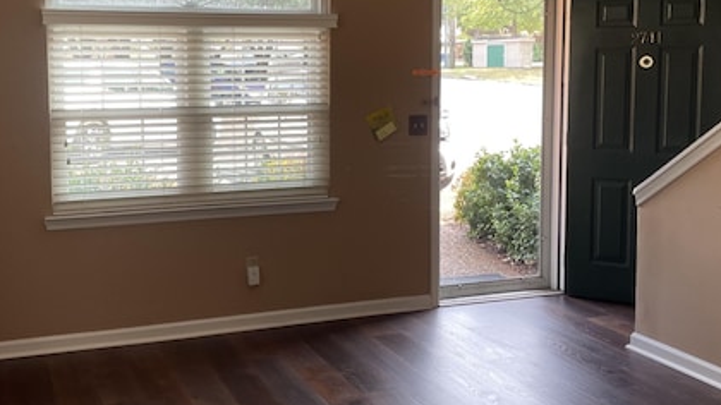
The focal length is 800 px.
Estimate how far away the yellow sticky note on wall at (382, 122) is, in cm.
448.2
